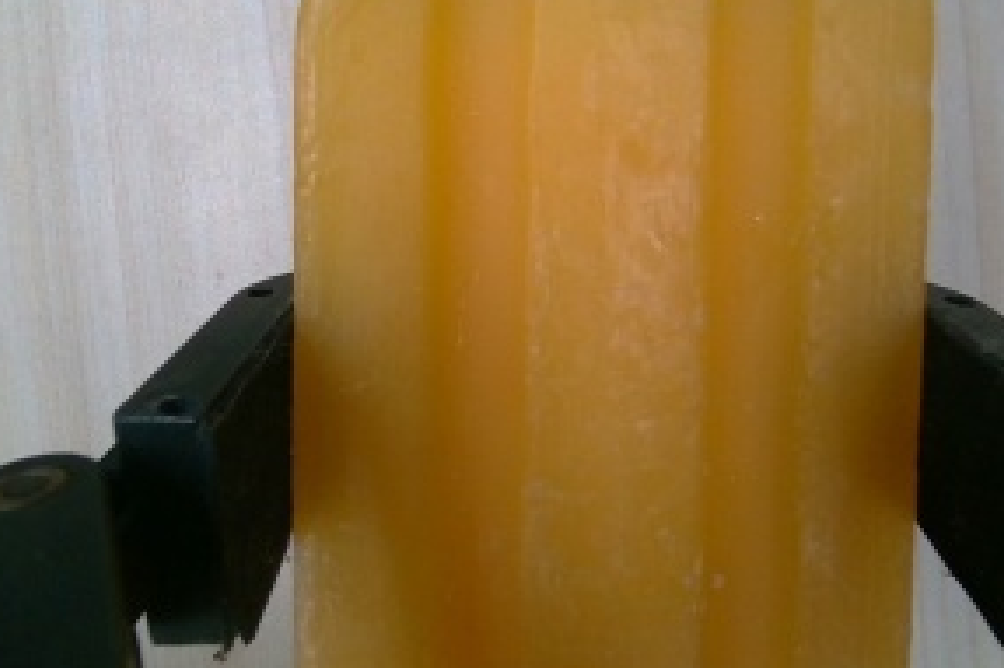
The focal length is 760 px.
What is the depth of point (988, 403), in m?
0.07
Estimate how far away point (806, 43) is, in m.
0.08
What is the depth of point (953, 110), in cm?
17.2
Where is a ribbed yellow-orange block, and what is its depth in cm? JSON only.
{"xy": [613, 295], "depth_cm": 7.6}
